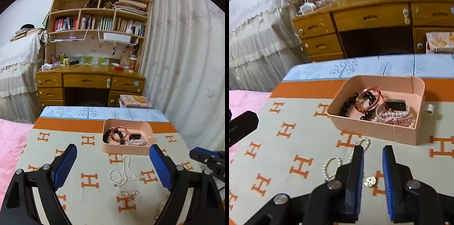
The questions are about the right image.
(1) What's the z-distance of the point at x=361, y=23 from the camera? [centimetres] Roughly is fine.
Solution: 98 cm
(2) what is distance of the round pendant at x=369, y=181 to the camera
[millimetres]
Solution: 265 mm
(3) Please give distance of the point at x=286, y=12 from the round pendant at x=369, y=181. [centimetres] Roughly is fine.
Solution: 139 cm
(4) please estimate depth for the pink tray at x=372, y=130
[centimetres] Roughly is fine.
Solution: 31 cm
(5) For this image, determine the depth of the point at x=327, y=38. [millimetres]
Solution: 1155 mm
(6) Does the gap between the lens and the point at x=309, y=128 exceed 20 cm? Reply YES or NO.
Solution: YES
